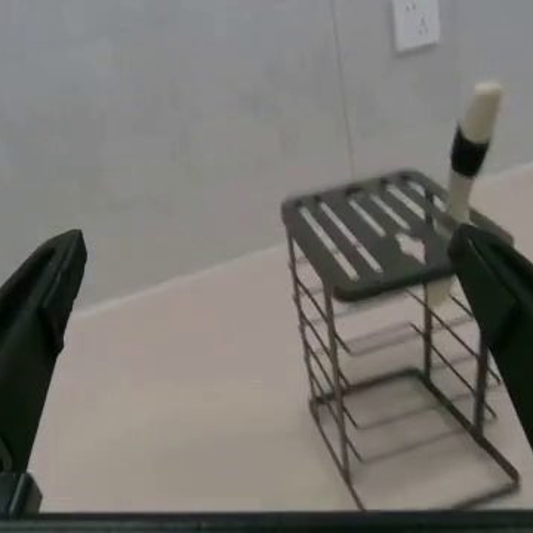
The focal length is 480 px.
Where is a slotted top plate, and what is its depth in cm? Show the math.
Location: (359, 224)
Edge pixels: (303, 254), (450, 217)
Apparent size = sqrt((450 - 303)^2 + (254 - 217)^2) = 152 px
Physical size ≈ 8.9 cm
Distance = focal length * physical size / apparent size = 480 * 8.9 / 152 = 28.1 cm
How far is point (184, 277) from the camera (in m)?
0.737
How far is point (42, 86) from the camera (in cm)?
65.0
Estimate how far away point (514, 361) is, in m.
0.098
